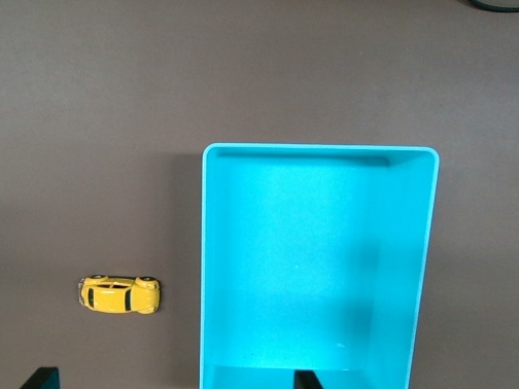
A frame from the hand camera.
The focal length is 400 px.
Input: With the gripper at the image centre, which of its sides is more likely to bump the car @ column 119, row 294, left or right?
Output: Left
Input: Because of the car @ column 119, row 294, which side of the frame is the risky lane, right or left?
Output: Left
